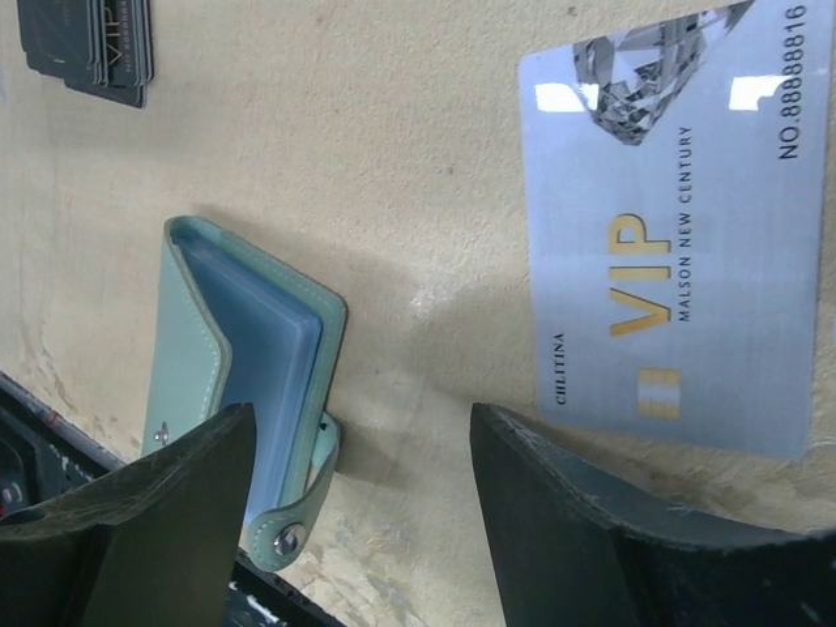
Considering only the vertical axis of the image, is the card holder near (x=250, y=353) down or up from the silver card near (x=674, y=224)?
down
Going by the photo, to move the card holder near (x=250, y=353) to where the silver card near (x=674, y=224) is, would you go right or left?
right
